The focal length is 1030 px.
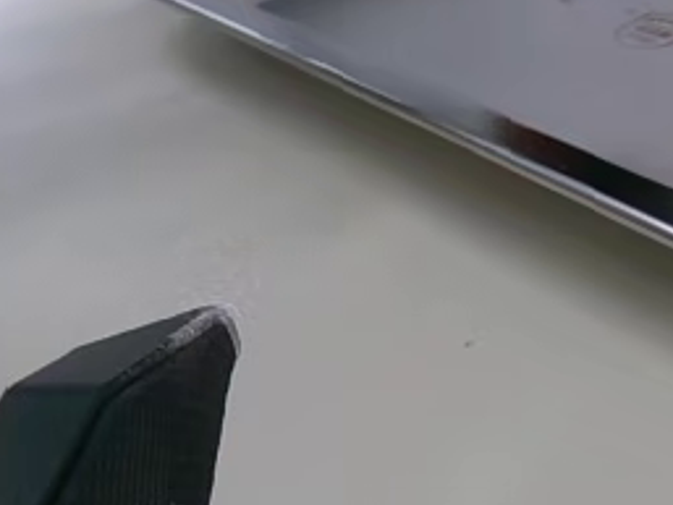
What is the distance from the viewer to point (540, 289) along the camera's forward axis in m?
0.199

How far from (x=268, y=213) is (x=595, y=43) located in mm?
113

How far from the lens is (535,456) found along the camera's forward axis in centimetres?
16.2

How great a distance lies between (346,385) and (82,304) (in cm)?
7.1

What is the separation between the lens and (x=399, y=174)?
24.8cm

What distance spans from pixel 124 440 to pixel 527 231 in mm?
151

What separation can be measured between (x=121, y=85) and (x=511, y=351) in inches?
7.36

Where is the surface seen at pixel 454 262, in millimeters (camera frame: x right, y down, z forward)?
(24, 2, 212)

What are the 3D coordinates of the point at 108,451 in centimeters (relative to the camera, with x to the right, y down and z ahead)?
(-1.6, 1.4, 7.5)

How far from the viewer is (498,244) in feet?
0.703

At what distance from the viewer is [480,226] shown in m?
0.221

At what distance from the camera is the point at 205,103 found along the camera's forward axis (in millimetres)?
306

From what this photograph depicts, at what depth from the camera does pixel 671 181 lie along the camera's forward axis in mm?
220

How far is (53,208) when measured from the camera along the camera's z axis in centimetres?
27.0

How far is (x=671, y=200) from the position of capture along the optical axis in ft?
0.591

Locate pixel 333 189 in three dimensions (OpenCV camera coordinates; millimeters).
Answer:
(0, -15, 248)

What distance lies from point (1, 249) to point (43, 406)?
0.190m

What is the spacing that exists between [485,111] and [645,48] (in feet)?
0.270
